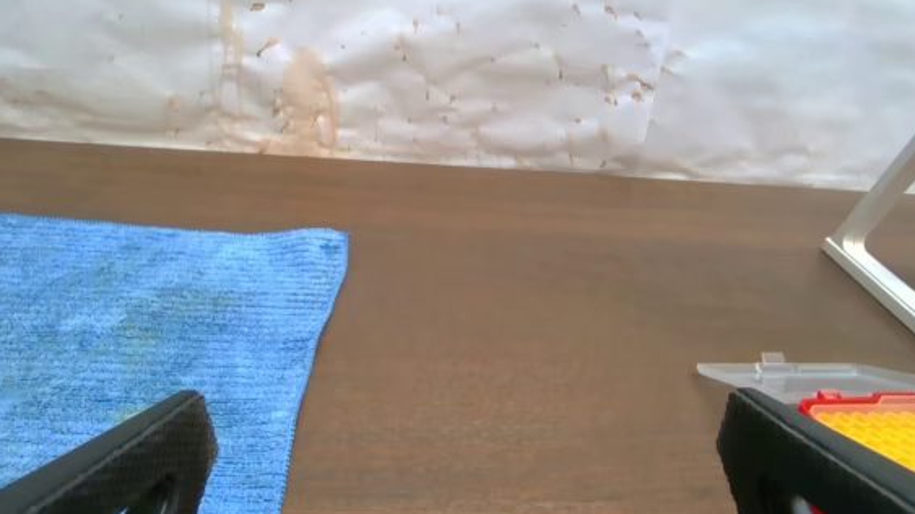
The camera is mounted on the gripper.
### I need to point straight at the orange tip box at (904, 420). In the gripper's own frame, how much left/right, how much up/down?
right: 219 millimeters / down: 130 millimeters

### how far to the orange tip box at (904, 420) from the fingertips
~289 millimeters

